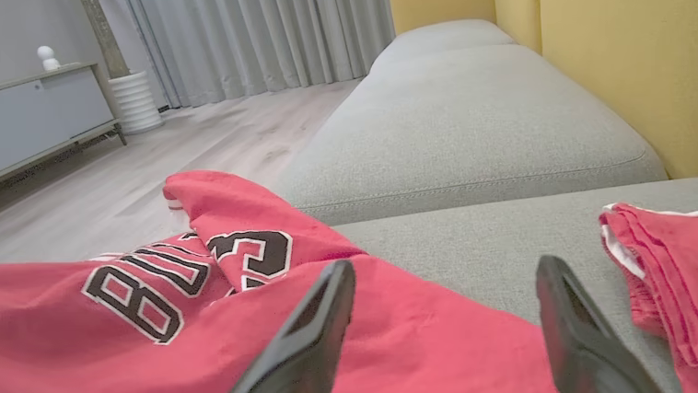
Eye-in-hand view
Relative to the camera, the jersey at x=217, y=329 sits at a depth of 27 cm.
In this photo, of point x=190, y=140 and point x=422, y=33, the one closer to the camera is point x=422, y=33.
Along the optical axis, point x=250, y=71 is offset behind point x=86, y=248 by 226 cm.
